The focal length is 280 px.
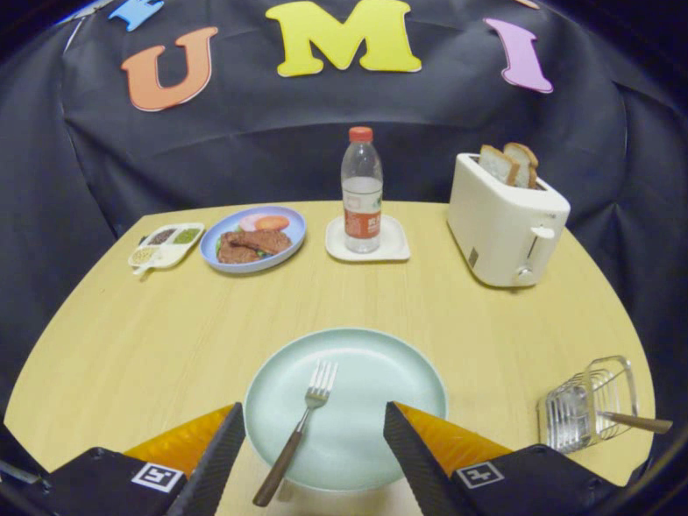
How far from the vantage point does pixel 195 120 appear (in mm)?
598

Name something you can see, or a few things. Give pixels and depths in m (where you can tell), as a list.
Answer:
- water bottle [362, 189]
- brown handle [635, 420]
- pale green plate [379, 378]: 0.275 m
- wire cutlery holder [588, 403]
- small divided condiment dish [166, 245]: 0.501 m
- fork [299, 430]: 0.207 m

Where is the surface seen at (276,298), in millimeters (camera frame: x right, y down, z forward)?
(-97, 66, 394)

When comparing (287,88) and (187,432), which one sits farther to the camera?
(287,88)

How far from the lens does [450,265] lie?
0.446 m

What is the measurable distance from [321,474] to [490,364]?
236 millimetres

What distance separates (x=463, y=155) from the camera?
0.446 m

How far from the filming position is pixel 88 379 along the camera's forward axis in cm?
24.2

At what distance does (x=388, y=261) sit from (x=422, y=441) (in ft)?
1.243

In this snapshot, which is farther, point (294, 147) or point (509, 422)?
point (294, 147)

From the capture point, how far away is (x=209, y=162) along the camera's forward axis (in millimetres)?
681

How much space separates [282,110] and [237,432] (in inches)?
28.74

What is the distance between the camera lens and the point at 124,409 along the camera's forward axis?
0.219 metres

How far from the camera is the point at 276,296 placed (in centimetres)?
39.6

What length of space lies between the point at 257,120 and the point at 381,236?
46.9cm

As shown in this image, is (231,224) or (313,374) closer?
(313,374)

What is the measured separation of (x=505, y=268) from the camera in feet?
1.181

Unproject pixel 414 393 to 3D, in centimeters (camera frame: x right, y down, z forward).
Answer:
(7.7, 15.8, 25.4)
